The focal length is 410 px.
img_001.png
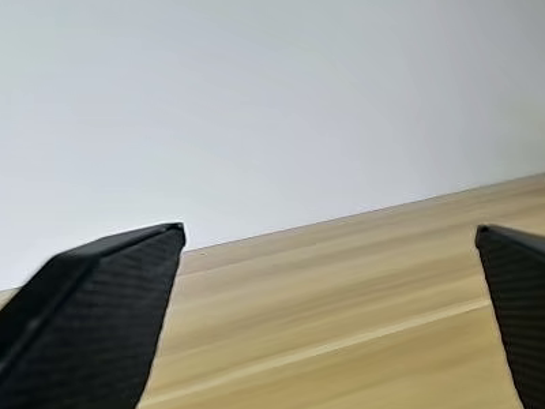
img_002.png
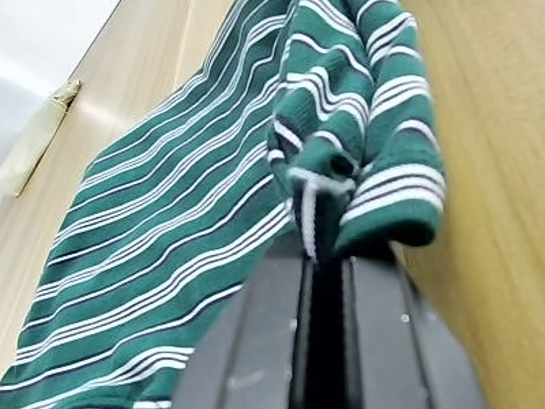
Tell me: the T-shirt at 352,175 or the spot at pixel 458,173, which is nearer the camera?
the T-shirt at 352,175
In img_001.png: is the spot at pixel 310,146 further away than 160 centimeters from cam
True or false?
false
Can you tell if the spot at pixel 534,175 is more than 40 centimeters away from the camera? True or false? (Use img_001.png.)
true
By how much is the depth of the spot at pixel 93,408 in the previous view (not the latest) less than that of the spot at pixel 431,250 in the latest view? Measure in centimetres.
3.9 centimeters
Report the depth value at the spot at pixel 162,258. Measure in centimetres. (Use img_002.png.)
20.9 centimeters
